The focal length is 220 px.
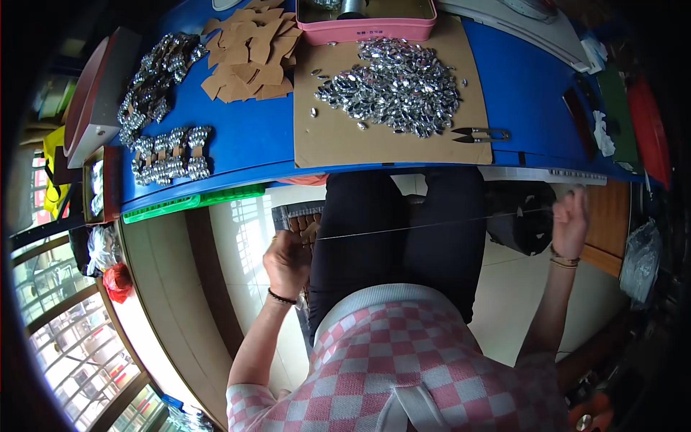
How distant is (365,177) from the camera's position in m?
0.424

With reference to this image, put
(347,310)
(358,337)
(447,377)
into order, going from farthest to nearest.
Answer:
(347,310)
(358,337)
(447,377)

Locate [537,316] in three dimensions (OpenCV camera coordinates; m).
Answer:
(0.322, 0.156, 0.250)

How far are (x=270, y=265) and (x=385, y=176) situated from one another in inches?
11.54

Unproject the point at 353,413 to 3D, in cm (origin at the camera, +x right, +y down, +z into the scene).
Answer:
(0.4, 17.1, 14.7)

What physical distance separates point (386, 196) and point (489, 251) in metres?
0.723

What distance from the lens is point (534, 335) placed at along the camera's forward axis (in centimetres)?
23.4

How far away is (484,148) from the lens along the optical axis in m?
0.269

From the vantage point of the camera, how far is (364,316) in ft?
1.030

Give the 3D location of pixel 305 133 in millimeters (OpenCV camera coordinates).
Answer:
(-60, -127, 282)

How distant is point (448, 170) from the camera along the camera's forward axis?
1.420 ft

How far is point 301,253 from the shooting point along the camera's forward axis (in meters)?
0.359

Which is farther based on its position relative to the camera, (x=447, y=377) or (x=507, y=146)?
(x=507, y=146)

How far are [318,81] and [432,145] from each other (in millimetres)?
186

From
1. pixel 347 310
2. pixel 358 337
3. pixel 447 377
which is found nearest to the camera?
pixel 447 377

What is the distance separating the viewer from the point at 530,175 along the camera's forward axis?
1.419 feet

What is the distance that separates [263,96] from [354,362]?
1.196ft

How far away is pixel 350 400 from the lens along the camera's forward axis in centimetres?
15.5

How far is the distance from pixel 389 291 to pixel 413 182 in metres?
0.621

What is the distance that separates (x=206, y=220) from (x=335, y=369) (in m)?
1.131

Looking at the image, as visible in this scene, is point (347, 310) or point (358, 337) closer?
point (358, 337)

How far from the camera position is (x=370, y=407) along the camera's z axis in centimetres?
15.3
